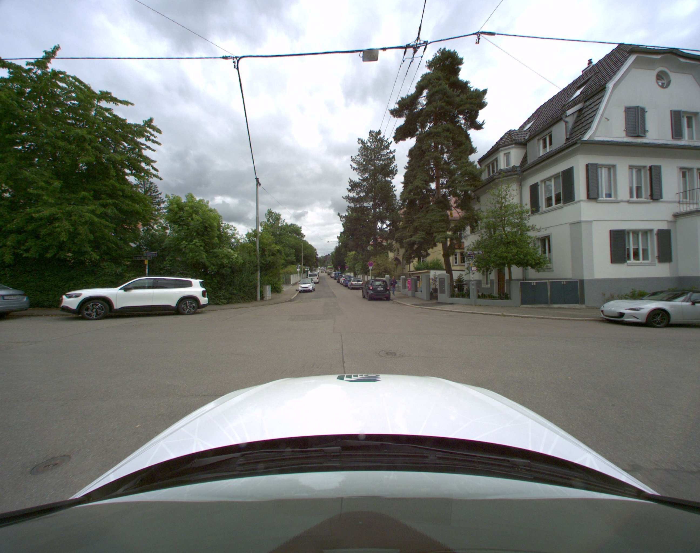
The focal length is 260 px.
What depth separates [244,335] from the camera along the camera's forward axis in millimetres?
7202

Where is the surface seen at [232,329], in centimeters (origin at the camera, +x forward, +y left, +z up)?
(827, 388, -170)

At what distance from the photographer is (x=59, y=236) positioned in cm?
1105

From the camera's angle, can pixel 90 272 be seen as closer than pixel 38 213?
No

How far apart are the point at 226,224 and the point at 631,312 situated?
19692mm

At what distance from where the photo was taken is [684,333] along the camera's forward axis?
23.5ft

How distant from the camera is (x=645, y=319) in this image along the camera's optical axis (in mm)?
8633

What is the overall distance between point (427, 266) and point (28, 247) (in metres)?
34.9

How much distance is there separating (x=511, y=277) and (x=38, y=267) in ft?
81.1

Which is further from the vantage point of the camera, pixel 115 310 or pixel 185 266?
pixel 185 266

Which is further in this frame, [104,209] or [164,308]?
[104,209]

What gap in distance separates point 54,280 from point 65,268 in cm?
66

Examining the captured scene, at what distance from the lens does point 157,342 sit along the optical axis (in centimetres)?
644

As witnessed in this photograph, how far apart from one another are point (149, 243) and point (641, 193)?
86.1 feet

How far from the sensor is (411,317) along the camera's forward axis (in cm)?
1061

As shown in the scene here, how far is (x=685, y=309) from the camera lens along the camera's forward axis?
853 centimetres

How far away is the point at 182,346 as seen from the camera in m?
6.06

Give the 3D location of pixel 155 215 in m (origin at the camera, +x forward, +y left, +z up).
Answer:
(16.03, 12.19, 3.59)

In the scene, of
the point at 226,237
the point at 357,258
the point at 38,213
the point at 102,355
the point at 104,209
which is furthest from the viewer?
the point at 357,258

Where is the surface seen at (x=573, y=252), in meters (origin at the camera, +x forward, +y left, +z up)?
(13.68, -11.43, 1.13)

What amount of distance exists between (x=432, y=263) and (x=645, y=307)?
93.0 feet

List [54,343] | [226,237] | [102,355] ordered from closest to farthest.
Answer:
[102,355] < [54,343] < [226,237]

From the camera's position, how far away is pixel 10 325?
8.34m
